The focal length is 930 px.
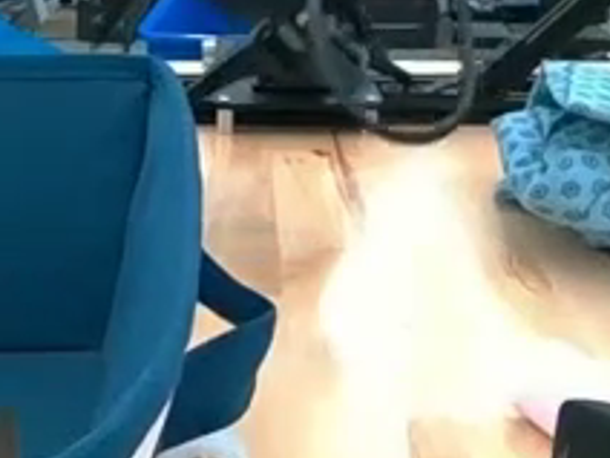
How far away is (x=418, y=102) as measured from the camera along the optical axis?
72.3 cm

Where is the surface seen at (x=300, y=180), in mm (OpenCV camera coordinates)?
(-5, -31, 617)

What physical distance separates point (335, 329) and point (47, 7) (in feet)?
6.832

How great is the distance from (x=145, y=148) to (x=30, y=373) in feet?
0.358

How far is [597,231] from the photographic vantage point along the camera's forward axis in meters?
0.512

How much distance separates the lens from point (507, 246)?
1.760 ft

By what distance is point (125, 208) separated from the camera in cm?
39.0

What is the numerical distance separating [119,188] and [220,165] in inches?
9.81

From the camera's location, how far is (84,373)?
39.1 centimetres

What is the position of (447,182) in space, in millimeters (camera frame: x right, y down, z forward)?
(90, -29, 618)

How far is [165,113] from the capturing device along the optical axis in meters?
0.335

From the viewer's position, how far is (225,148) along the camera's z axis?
2.178 ft

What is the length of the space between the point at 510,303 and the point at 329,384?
0.120 metres

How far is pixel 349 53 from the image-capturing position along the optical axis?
19.30 inches

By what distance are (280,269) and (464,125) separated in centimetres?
27.0

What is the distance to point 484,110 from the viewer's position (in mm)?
730

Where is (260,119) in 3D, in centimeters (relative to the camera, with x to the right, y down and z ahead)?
(-3.6, -8.3, 71.8)
